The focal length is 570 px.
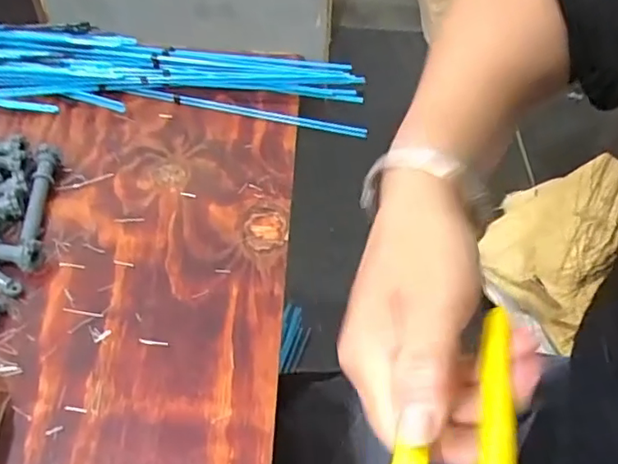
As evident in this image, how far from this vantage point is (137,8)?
620mm

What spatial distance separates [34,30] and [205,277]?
325mm

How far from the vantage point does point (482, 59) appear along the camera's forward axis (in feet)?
1.00

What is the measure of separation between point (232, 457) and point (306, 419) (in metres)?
0.20

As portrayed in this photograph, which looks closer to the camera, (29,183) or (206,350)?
(206,350)

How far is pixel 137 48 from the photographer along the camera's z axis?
1.787 feet

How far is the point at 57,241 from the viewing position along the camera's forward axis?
426 millimetres

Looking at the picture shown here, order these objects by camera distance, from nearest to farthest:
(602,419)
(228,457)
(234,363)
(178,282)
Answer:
(602,419) → (228,457) → (234,363) → (178,282)

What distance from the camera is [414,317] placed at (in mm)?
204

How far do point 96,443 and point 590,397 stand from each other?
25.7 centimetres

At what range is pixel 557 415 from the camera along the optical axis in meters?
0.24

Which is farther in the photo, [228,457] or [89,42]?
[89,42]

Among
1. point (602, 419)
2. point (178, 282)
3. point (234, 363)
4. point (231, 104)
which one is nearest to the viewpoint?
point (602, 419)

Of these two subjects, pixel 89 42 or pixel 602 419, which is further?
pixel 89 42

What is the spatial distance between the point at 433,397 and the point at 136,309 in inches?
9.76

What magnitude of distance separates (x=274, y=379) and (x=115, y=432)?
0.311ft

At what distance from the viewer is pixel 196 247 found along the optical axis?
42.3cm

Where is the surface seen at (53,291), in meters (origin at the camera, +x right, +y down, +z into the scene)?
(-0.172, 0.040, 0.394)

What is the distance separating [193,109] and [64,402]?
0.965 ft

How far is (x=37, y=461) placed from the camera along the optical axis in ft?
1.04

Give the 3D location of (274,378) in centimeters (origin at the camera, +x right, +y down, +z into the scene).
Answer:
(-2.1, 9.0, 35.5)

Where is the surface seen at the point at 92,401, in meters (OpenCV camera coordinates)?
(-0.127, 0.099, 0.341)

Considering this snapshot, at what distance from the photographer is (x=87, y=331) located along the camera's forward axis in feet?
1.23
